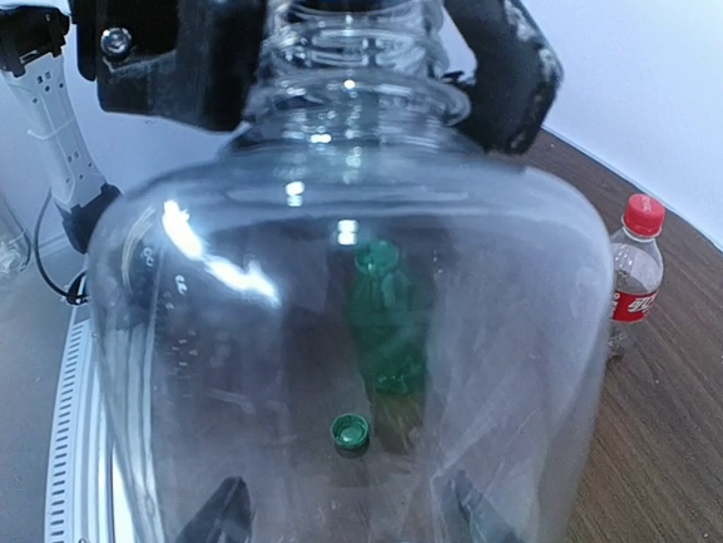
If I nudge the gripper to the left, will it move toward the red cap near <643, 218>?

no

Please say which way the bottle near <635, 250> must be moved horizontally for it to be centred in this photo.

left

